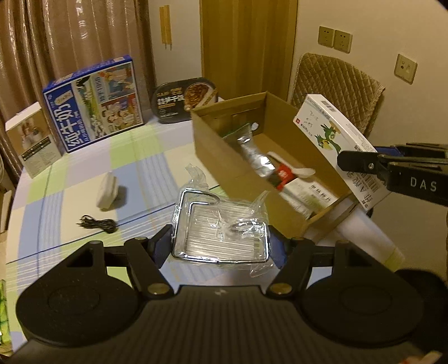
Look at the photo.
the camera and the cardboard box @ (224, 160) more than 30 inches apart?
No
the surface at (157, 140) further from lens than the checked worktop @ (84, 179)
Yes
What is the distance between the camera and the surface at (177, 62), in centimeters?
About 88.5 centimeters
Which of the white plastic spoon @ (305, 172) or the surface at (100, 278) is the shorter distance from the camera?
The surface at (100, 278)
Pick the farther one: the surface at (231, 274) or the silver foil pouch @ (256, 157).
The silver foil pouch @ (256, 157)
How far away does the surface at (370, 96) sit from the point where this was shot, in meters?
About 0.562 meters
